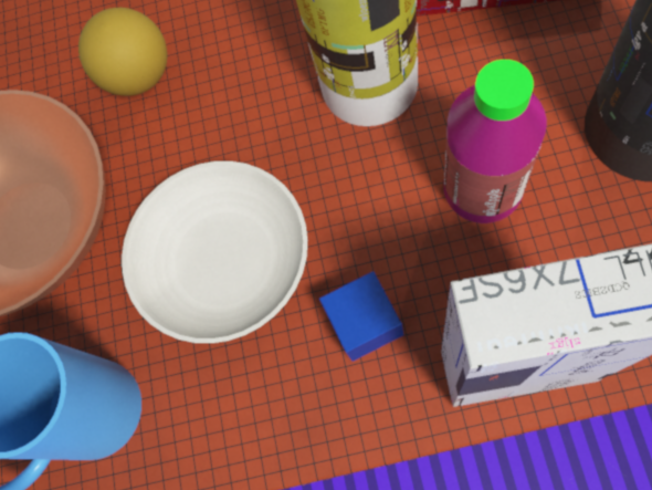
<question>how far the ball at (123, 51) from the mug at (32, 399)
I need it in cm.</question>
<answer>approx. 25.7 cm</answer>
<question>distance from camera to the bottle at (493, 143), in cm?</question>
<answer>approx. 37.8 cm</answer>
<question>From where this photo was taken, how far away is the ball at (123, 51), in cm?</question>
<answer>approx. 49.8 cm</answer>
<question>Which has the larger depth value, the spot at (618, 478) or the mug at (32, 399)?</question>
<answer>the spot at (618, 478)</answer>
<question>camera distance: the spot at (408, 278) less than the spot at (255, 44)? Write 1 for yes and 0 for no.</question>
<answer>1</answer>
